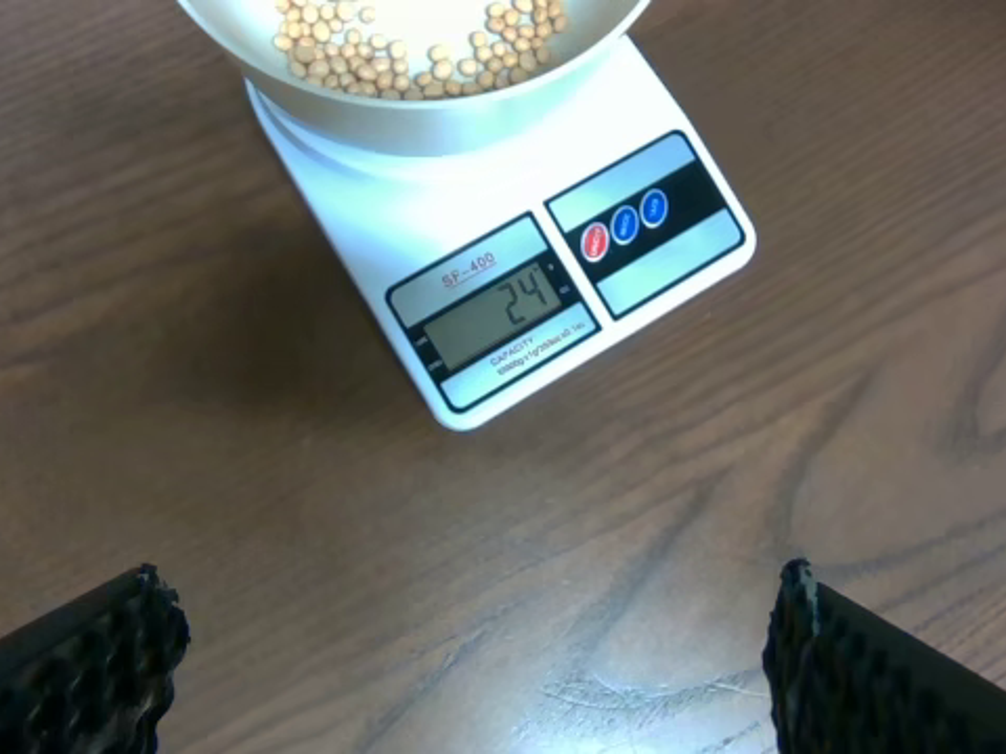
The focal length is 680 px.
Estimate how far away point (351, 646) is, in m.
0.253
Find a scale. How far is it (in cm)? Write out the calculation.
Position in the image: (525, 244)
Edge pixels: (347, 267), (659, 80)
Span in the image = √((659 − 347)² + (267 − 80)²) = 364 px
Real span ≈ 15.1 cm
Depth = focal length × real span ÷ span in the image = 680 × 15.1 ÷ 364 = 28.2 cm
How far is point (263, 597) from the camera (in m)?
0.255
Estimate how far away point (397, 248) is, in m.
0.263
